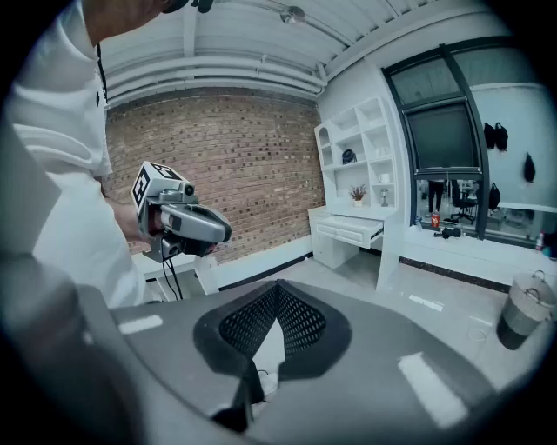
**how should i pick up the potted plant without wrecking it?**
hold it by the pot, not the leaves

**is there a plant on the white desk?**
yes, there is

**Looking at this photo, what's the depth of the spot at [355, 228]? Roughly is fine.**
about 91 cm

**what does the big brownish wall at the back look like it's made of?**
it looks like it's made of brick.

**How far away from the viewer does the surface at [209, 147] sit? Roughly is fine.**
about 127 cm

